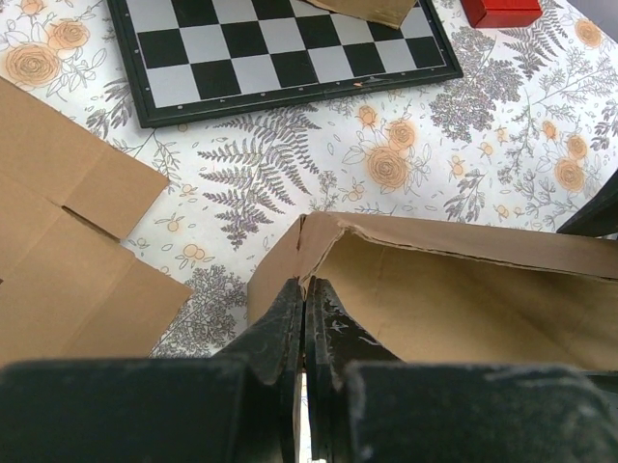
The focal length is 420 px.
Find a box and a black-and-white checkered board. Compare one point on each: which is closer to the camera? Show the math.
Box: pixel (29, 288), depth ~ 27.9 cm
Black-and-white checkered board: pixel (228, 57), depth ~ 35.8 cm
Comparison: 27.9 < 35.8
Answer: box
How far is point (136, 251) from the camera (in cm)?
31.8
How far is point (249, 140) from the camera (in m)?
0.366
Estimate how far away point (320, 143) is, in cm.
38.3
